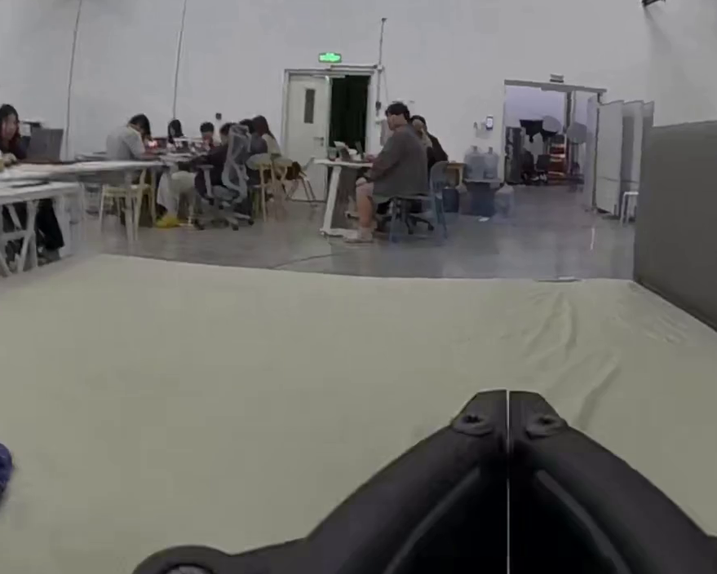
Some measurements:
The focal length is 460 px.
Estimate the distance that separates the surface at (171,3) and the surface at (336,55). ~3.2 meters
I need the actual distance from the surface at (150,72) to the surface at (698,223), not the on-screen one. About 8.4 meters, straight-line.
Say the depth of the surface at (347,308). The depth is 1.2 meters.
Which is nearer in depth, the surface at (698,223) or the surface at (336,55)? The surface at (698,223) is closest.
